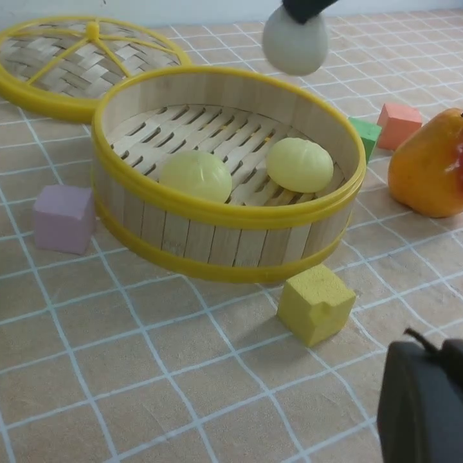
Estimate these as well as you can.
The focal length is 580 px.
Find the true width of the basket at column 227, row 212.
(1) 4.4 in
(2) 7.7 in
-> (2)
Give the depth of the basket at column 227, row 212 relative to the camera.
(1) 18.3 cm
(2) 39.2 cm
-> (2)
